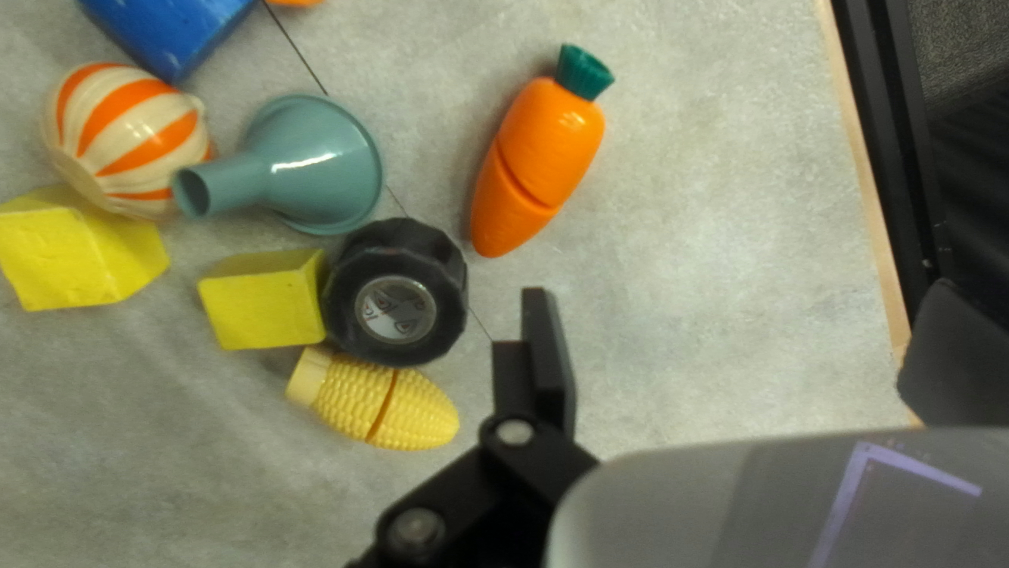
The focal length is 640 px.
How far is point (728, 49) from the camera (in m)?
0.23
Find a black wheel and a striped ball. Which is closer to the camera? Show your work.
Black wheel: at (396, 294), depth ≈ 24.5 cm
Striped ball: at (124, 140), depth ≈ 19.2 cm
Depths: 19.2 < 24.5
Closer to the camera: striped ball
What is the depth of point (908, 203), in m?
0.26
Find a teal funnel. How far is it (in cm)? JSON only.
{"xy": [303, 165], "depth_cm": 21.9}
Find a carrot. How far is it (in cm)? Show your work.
Position in the image: (539, 158)
Edge pixels: (485, 256), (592, 56)
Size in pixels = sqrt((592 - 485)^2 + (256 - 56)^2) = 227 px
True size ≈ 8.1 cm
Distance = focal length * true size / size in pixels = 640 * 8.1 / 227 = 22.8 cm
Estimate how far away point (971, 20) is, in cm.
105.5
